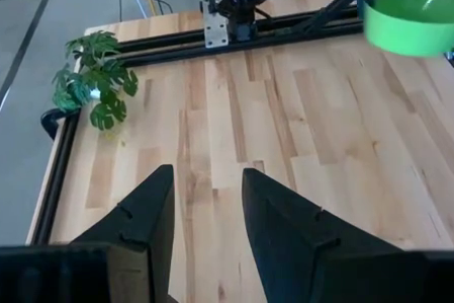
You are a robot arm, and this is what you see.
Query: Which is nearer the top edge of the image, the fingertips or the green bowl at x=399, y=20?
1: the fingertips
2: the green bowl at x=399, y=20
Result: 2
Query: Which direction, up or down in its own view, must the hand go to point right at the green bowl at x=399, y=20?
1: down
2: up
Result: 2
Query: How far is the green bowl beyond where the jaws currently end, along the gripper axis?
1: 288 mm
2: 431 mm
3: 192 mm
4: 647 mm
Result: 1
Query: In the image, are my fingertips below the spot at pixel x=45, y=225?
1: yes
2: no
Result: 2
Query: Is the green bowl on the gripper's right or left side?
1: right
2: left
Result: 1
